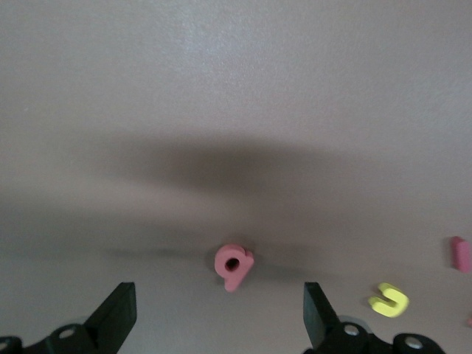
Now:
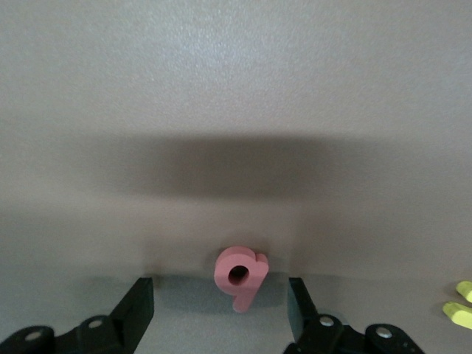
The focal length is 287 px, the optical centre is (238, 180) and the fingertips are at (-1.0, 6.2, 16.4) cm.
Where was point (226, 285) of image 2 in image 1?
[222, 271]
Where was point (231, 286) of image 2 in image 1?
[225, 272]
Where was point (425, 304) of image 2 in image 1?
[357, 297]
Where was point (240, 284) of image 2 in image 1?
[231, 271]
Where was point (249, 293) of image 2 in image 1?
[238, 278]
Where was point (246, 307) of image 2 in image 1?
[235, 287]
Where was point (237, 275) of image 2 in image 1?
[229, 264]
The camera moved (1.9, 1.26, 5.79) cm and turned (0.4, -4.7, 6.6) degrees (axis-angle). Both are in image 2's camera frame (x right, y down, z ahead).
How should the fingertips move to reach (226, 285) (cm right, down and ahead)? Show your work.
Same point in image 1: (222, 271)
Lens distortion: small
Without the rotation = (222, 271) rotated by (-0.4, 4.7, -6.6) degrees = (256, 273)
Disparity in x = 256 − 226 = 30 px
Pixels from centre = 256 − 238 = 18 px
Depth = (focal length × move right − pixels from centre × move ahead) / disparity = (287 × 1.9 − 18 × 5.79) / 30 = (545.3 − 104.22) / 30 = 441.08 / 30 = 14.7 cm
Right of the camera = (x − centre x) × depth / focal length = (226 − 238) × 14.7 / 287 = -0.6 cm
Down from the camera = (y − centre y) × depth / focal length = (285 − 180) × 14.7 / 287 = 5.4 cm
From the fingertips = (right, down, depth) − fingertips = (-0.6, 5.4, 14.7) − (-1.0, 6.2, 16.4) = (0.4, -0.8, -1.7) cm
Between the fingers? yes
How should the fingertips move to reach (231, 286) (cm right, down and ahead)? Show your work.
Same point in image 1: (225, 272)
Lens distortion: small
Without the rotation = (225, 272) rotated by (-0.4, 4.7, -6.6) degrees = (259, 274)
Disparity in x = 259 − 231 = 28 px
Pixels from centre = 259 − 238 = 21 px
Depth = (focal length × move right − pixels from centre × move ahead) / disparity = (287 × 1.9 − 21 × 5.79) / 28 = (545.3 − 121.59) / 28 = 423.71 / 28 = 15.1 cm
Right of the camera = (x − centre x) × depth / focal length = (231 − 238) × 15.1 / 287 = -0.4 cm
Down from the camera = (y − centre y) × depth / focal length = (286 − 180) × 15.1 / 287 = 5.6 cm
From the fingertips = (right, down, depth) − fingertips = (-0.4, 5.6, 15.1) − (-1.0, 6.2, 16.4) = (0.6, -0.6, -1.3) cm
Between the fingers? yes
